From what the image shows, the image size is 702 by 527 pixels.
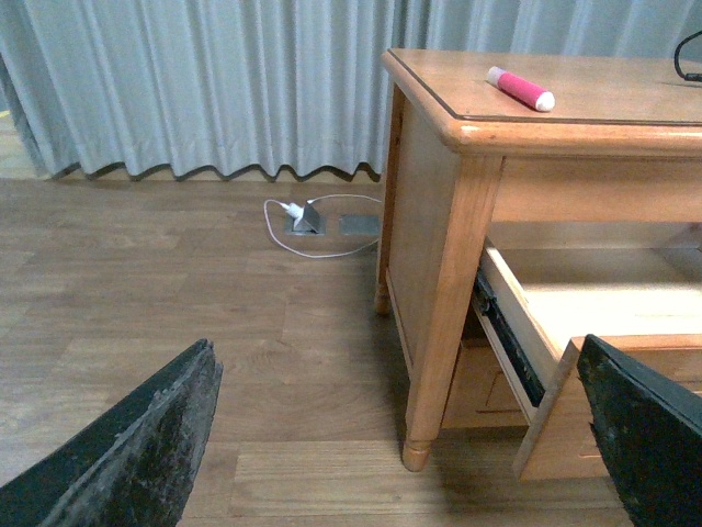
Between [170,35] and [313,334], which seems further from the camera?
[170,35]

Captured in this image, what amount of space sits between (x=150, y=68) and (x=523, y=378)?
1.403 metres

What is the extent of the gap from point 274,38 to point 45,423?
1.140 m

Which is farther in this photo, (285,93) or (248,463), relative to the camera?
(285,93)

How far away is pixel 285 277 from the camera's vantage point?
1.060 metres

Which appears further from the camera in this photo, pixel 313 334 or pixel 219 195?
pixel 219 195

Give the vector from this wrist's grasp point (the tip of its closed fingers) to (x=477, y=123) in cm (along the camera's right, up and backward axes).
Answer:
(8.9, 13.4, -23.4)

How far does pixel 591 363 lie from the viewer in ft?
0.312

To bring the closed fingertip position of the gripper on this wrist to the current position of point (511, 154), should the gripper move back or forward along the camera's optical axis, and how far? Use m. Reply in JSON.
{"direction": "forward", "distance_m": 0.249}

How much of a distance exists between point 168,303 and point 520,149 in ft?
2.732

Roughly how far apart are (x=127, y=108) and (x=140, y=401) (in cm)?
155.9

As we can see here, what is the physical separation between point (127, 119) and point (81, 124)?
0.146 m

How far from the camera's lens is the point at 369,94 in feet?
4.582

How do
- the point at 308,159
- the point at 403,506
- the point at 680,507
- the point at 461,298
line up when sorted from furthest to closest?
1. the point at 308,159
2. the point at 403,506
3. the point at 461,298
4. the point at 680,507

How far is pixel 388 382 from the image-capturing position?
0.795 m

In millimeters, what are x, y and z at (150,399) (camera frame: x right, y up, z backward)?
(-35, -23, -76)

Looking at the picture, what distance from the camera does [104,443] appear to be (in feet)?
0.218

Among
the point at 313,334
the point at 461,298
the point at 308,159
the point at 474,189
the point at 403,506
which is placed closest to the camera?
the point at 474,189

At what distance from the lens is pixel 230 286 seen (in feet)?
3.351

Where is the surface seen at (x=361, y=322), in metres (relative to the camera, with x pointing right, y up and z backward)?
(0.023, -0.111, -0.933)

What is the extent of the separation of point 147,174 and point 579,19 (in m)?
1.406

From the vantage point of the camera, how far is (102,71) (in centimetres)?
128.5

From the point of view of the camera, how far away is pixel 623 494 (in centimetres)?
8.5

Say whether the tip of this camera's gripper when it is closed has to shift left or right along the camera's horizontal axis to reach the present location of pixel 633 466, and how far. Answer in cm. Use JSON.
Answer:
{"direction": "right", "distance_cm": 4.4}

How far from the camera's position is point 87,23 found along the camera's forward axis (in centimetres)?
121.8

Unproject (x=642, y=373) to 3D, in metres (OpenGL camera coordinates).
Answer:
(0.057, -0.020, -0.084)

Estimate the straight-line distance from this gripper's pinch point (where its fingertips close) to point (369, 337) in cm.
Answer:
80.2
